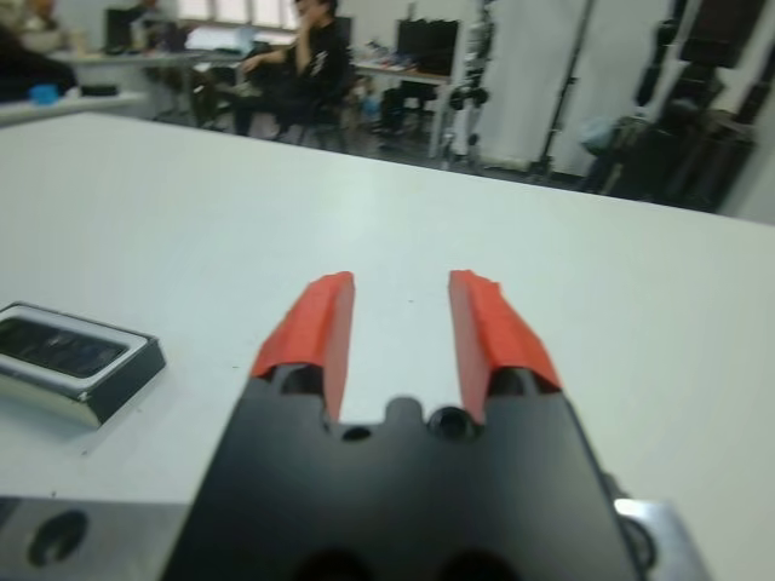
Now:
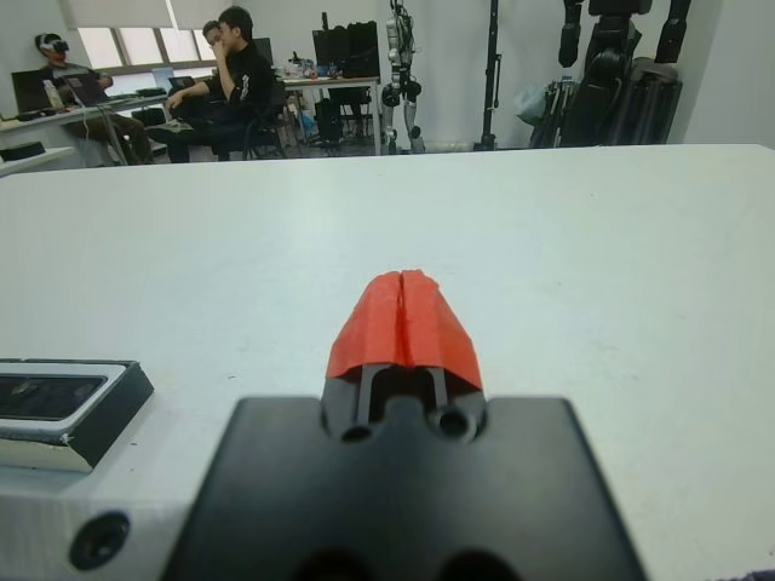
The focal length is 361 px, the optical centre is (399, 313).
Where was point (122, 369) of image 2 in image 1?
[144, 342]
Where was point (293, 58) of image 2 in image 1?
[371, 43]
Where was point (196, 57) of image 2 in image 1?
[280, 22]
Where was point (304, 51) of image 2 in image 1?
[383, 38]
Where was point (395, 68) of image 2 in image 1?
[468, 72]
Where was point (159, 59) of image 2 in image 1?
[244, 18]
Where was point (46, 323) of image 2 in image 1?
[88, 276]
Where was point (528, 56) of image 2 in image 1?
[605, 85]
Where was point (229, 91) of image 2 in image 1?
[303, 65]
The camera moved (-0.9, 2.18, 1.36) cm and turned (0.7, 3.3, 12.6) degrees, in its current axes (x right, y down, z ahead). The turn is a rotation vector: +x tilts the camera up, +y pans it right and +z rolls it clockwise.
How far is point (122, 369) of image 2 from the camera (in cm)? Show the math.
In image 1: (144, 342)
Lens distortion: small
Without the rotation = (144, 342) rotated by (-0.7, -3.3, -12.6) degrees = (125, 408)
Disparity in y = 408 − 369 = 39 px
Pixels from centre = 408 − 313 = 95 px
Depth = (focal length × move down − pixels from centre × move ahead) / disparity = (361 × 2.18 − 95 × 1.36) / 39 = (786.98 − 129.2) / 39 = 657.78 / 39 = 16.9 cm
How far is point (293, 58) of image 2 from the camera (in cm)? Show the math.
In image 1: (371, 43)
Lens distortion: small
Without the rotation = (371, 43) rotated by (-0.7, -3.3, -12.6) degrees = (292, 62)
Disparity in y = 62 − 58 = 4 px, too small to triangulate
Depth by eye ≈ 290.9 cm
